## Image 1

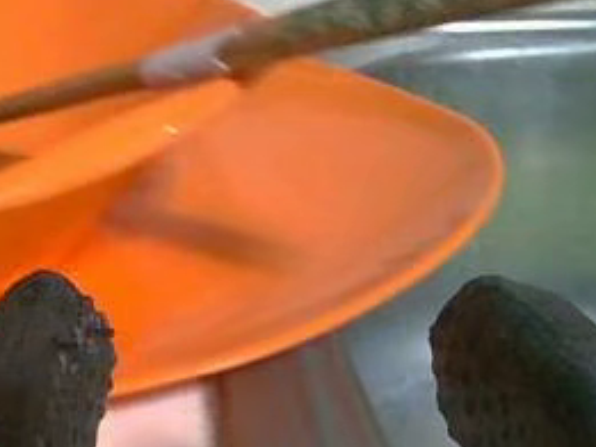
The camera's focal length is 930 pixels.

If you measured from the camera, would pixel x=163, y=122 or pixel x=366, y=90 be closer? Pixel x=163, y=122.
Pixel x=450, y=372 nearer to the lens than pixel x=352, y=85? Yes.
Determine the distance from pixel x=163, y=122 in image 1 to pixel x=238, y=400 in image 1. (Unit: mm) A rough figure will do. 65 mm.
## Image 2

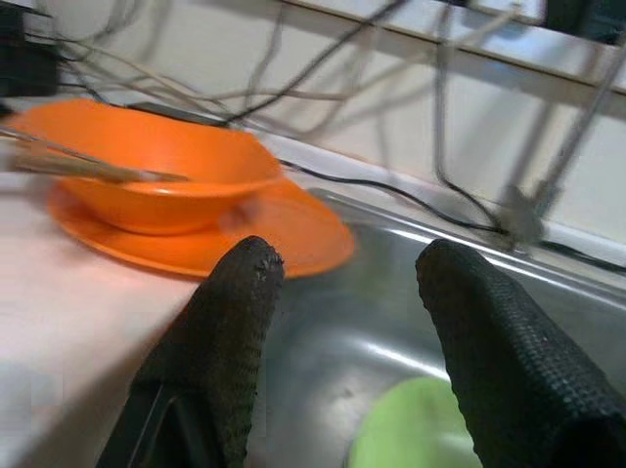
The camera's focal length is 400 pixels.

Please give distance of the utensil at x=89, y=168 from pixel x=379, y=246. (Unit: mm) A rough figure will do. 323 mm.
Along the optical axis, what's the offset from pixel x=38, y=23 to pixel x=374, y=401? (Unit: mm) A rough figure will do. -81 mm.
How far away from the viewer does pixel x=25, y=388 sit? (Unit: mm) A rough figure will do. 165 mm.
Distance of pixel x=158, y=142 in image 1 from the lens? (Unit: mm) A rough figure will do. 181 mm.
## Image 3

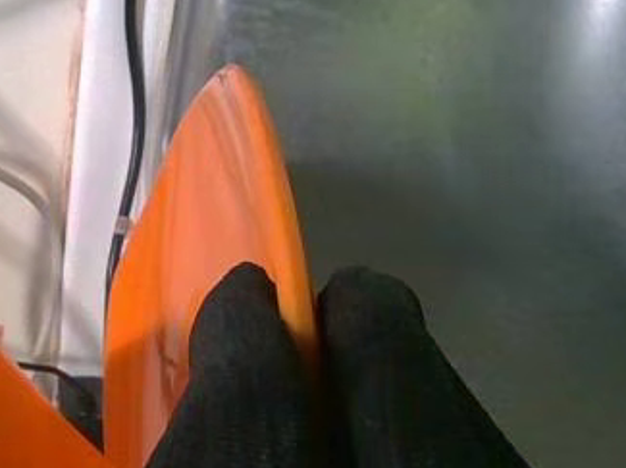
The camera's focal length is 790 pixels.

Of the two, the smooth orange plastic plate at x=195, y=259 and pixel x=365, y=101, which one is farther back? Pixel x=365, y=101.
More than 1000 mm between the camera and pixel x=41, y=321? No.
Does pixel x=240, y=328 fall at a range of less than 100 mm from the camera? Yes.
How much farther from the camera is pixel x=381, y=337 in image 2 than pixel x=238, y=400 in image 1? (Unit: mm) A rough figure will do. 299 mm.
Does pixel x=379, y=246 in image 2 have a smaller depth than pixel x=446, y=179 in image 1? No.
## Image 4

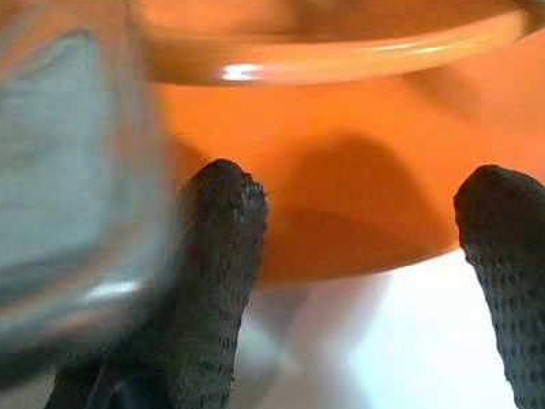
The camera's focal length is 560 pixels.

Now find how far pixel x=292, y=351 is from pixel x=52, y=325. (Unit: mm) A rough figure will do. 55 mm.
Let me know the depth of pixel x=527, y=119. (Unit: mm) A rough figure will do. 130 mm.
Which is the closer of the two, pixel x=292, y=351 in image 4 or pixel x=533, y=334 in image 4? Pixel x=533, y=334 in image 4.
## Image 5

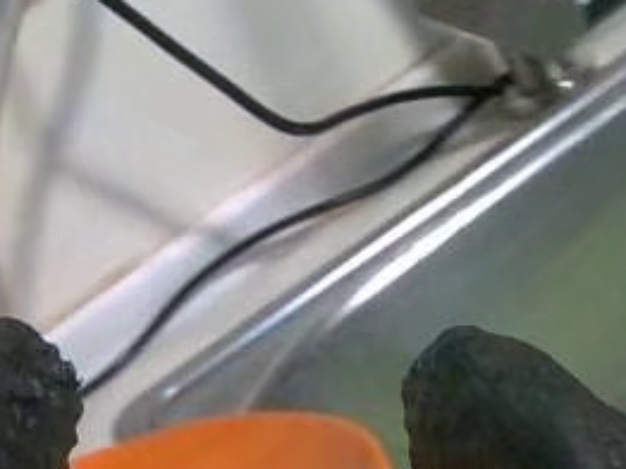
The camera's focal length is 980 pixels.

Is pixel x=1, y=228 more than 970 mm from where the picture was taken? No.
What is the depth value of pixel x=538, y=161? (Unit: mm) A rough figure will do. 452 mm.
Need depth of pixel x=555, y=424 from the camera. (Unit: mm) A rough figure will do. 83 mm.
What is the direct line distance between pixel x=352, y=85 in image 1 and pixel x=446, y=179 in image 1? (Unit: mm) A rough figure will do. 79 mm.
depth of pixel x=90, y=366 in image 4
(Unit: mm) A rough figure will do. 66 mm.
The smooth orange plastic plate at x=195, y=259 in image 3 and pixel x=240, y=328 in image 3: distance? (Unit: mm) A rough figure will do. 89 mm.
